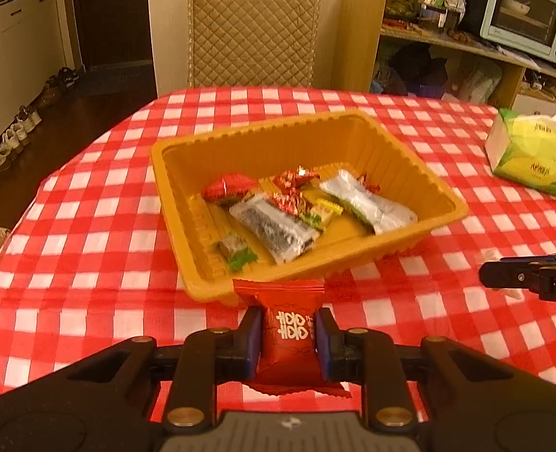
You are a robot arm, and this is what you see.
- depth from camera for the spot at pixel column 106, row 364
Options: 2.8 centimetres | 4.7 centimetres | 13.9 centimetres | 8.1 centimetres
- 8.1 centimetres
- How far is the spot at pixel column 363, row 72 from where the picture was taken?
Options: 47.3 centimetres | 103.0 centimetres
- 103.0 centimetres
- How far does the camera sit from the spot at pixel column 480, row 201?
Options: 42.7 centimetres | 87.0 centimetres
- 42.7 centimetres
